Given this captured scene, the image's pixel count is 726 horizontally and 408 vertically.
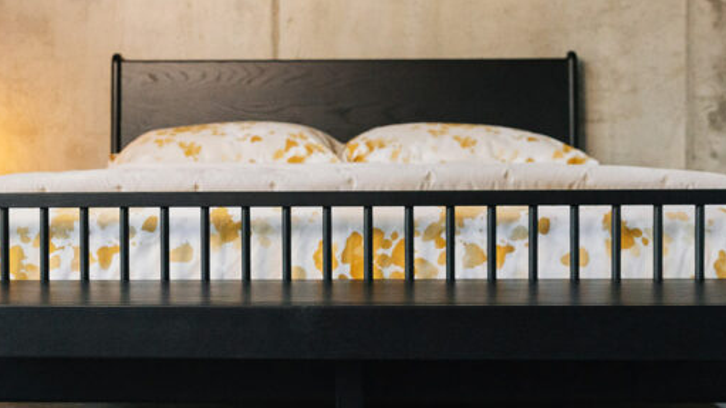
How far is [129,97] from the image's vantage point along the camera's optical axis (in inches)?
175

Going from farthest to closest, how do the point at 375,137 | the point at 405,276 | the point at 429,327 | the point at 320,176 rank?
the point at 375,137
the point at 320,176
the point at 405,276
the point at 429,327

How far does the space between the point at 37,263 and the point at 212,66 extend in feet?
7.80

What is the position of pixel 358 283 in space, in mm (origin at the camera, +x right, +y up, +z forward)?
(-8, -135, 1893)

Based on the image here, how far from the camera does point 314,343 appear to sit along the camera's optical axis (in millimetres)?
1592

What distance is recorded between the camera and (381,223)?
2211 mm

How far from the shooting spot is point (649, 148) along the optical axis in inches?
178

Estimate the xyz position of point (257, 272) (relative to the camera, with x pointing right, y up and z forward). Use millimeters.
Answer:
(-204, -132, 2161)

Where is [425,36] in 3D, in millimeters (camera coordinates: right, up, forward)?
(248, 670, 4535)

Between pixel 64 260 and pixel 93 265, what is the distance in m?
0.06

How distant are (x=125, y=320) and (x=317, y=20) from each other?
10.2 ft

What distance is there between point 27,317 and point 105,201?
0.41 meters

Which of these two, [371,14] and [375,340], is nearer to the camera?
[375,340]

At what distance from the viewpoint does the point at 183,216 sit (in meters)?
2.17

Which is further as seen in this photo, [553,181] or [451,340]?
[553,181]

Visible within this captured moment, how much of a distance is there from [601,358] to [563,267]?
572 mm

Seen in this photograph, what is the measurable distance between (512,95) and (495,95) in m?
0.07

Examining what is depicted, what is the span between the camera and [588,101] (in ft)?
14.9

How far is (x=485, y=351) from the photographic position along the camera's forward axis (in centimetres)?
158

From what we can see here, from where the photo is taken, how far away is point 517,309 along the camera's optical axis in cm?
158

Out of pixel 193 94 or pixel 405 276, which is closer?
pixel 405 276

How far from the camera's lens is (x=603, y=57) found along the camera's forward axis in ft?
14.9

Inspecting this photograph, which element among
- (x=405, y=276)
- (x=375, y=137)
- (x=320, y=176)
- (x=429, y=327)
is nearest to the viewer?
(x=429, y=327)
